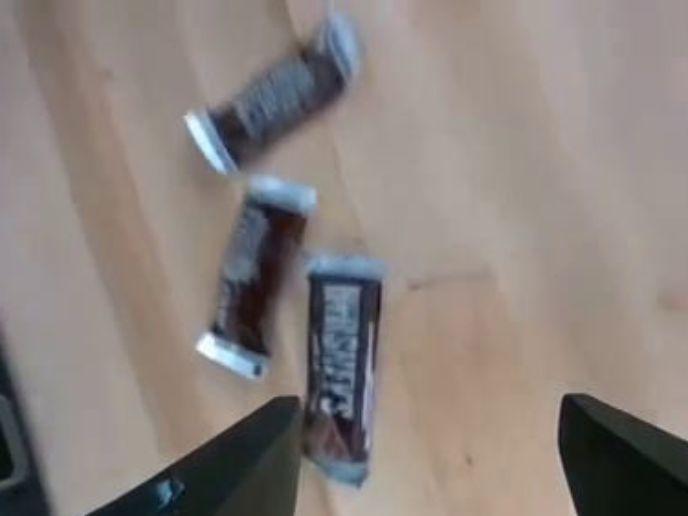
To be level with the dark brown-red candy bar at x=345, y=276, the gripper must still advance 13 cm.
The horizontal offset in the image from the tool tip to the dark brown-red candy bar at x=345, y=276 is 3 cm left.
